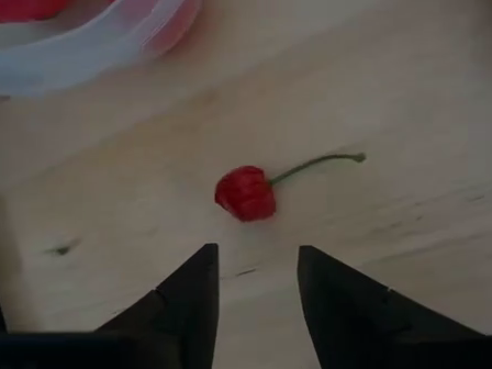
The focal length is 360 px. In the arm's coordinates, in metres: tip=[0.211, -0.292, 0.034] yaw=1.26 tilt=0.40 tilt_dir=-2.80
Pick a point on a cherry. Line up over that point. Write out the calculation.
Cherry: at (245, 192)
Spot straight below the gripper: (273, 242)
Gap right in the image ~ -0.010 m
Gap up in the image ~ 0.021 m
Image right, in the arm's axes = (cos(yaw), sin(yaw)) = (cos(1.26), sin(1.26)) = (0.306, 0.952)
Image up, in the arm's axes = (-sin(yaw), cos(yaw)) = (-0.952, 0.306)
Move = gap right * image right + gap up * image up = -0.010 * (0.306, 0.952) + 0.021 * (-0.952, 0.306) = (-0.023, -0.003) m
New position = tip + move = (0.211, -0.292) + (-0.023, -0.003) = (0.188, -0.295) m
Distance to move = sqrt((-0.023)**2 + (-0.003)**2) = 0.023 m
Lined up to begin with (within 0.02 m)? 0.023 >= 0.02, so no
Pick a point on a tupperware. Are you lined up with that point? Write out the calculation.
Tupperware: at (35, 67)
Spot straight below the gripper: (273, 242)
Gap right in the image ~ -0.089 m
Gap up in the image ~ 0.070 m
Image right, in the arm's axes = (cos(yaw), sin(yaw)) = (cos(1.26), sin(1.26)) = (0.306, 0.952)
Image up, in the arm's axes = (-sin(yaw), cos(yaw)) = (-0.952, 0.306)
Move = gap right * image right + gap up * image up = -0.089 * (0.306, 0.952) + 0.070 * (-0.952, 0.306) = (-0.094, -0.063) m
New position = tip + move = (0.211, -0.292) + (-0.094, -0.063) = (0.117, -0.355) m
Distance to move = sqrt((-0.094)**2 + (-0.063)**2) = 0.113 m
Lined up (within 0.02 m)? 0.113 >= 0.02, so no
